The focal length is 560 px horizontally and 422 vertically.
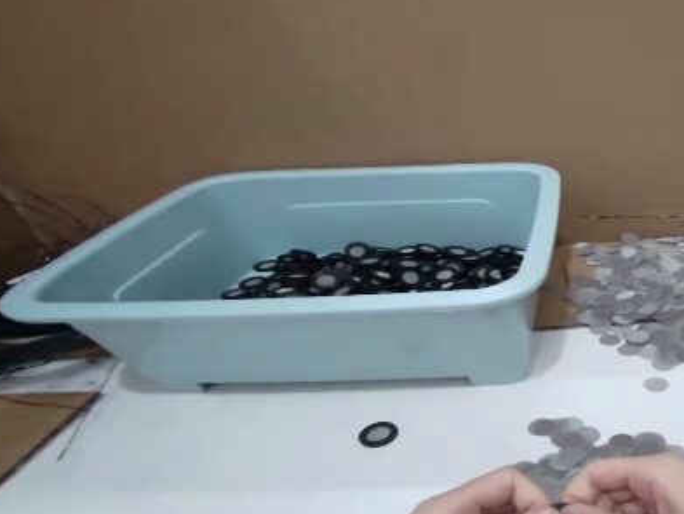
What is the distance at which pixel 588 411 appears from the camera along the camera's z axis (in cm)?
32.6

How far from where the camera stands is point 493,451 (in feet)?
1.054

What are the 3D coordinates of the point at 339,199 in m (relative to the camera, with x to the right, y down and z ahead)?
(0.001, -0.067, 0.551)

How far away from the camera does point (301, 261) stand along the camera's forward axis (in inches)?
23.06

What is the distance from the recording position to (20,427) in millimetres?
481

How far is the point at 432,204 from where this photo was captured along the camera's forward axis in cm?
52.3

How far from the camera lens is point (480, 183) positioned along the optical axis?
49.5 centimetres

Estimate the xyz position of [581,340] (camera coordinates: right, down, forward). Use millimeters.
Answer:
(173, 83, 399)

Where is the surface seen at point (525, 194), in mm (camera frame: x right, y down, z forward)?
(151, -76, 483)

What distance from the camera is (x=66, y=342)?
1.710 ft

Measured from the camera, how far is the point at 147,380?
0.489m

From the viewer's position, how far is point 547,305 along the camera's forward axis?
454 millimetres
